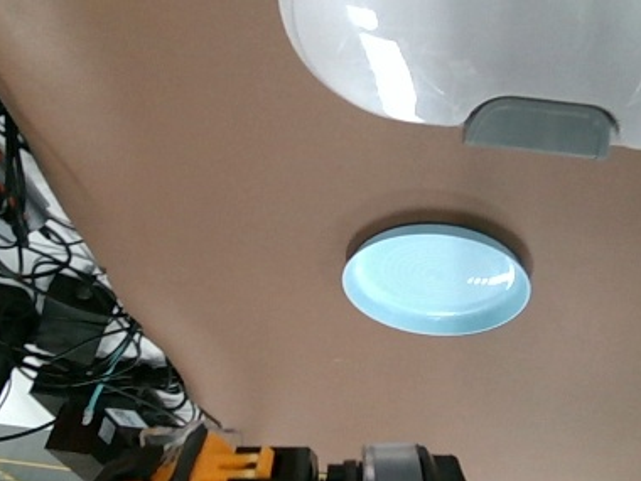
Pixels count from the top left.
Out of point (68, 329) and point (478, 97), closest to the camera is point (478, 97).
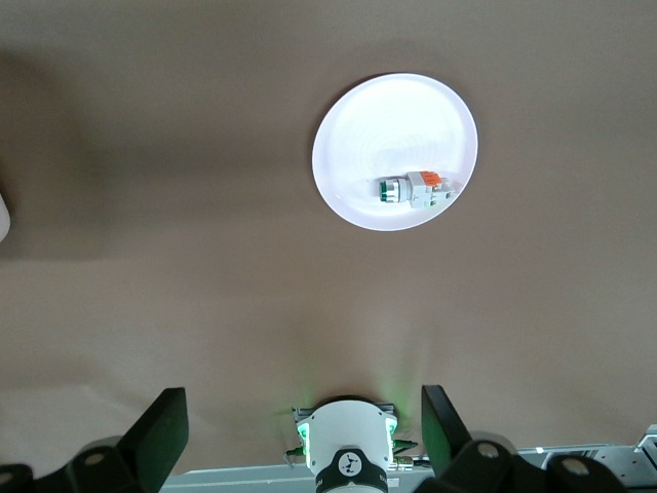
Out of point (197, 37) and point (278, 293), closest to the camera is point (197, 37).
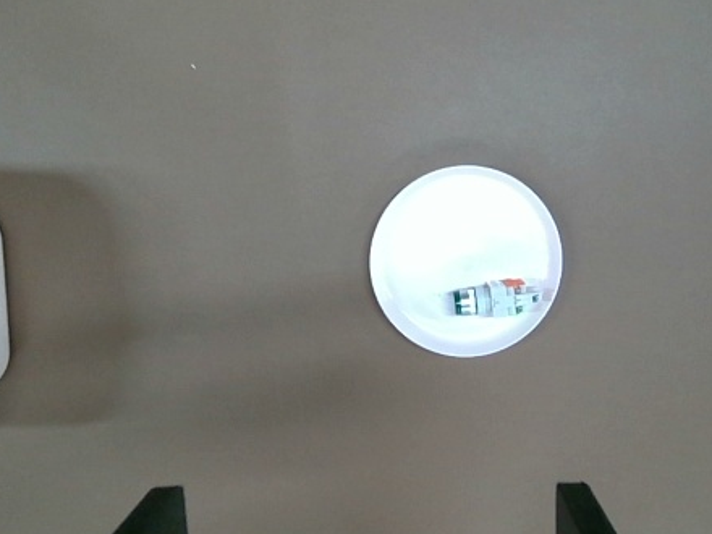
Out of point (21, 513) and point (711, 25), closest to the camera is point (711, 25).
